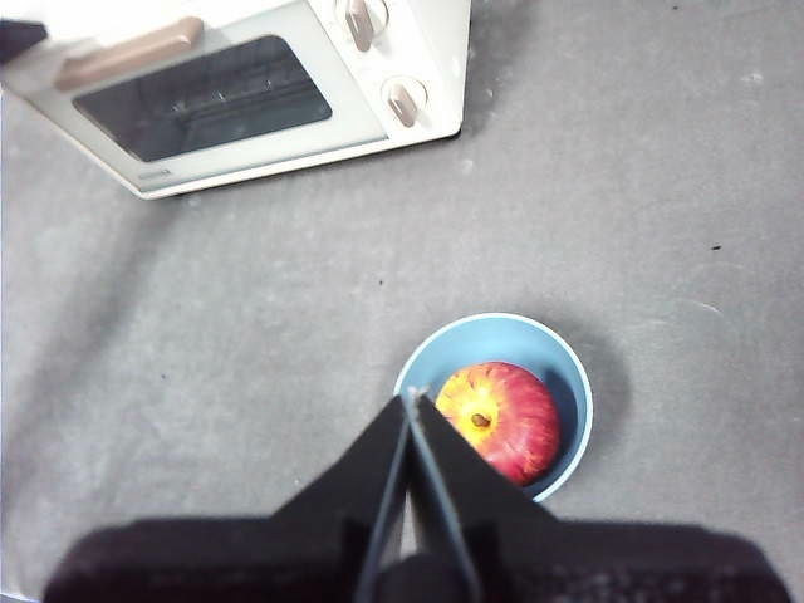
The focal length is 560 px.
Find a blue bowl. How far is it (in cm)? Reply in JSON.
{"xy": [481, 338], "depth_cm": 37.6}
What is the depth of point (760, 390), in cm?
33.2
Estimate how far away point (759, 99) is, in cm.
42.0
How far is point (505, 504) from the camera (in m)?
0.082
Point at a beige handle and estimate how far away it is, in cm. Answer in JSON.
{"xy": [171, 40], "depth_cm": 40.0}
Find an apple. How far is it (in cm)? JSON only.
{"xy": [495, 402], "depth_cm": 32.0}
